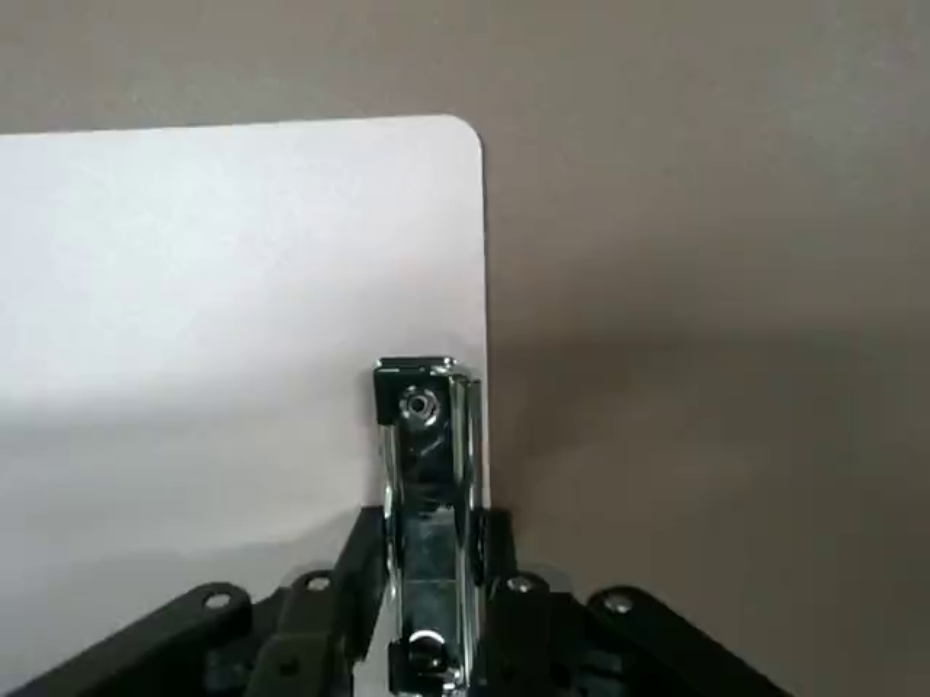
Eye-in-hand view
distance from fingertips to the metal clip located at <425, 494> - 2.3 centimeters.
